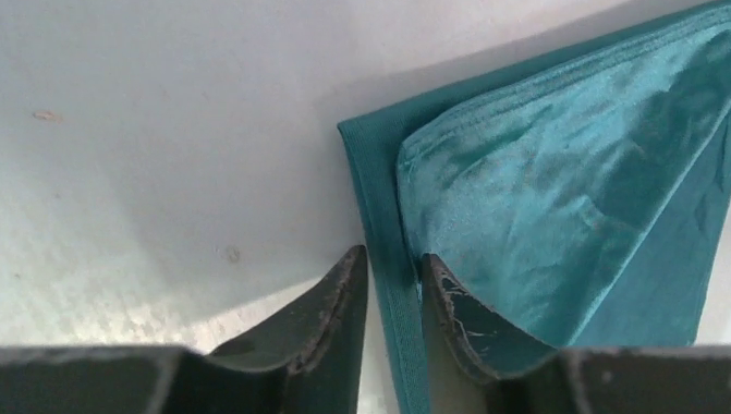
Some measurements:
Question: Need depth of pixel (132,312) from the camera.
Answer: ~12.4 cm.

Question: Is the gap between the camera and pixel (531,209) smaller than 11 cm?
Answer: Nope.

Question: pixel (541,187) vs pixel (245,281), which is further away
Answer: Pixel (541,187).

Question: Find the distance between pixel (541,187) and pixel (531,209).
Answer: ~1.0 cm.

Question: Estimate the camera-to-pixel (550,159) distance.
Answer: ~17.7 cm.

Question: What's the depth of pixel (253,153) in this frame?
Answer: ~12.4 cm.

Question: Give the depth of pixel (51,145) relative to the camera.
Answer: ~10.3 cm.

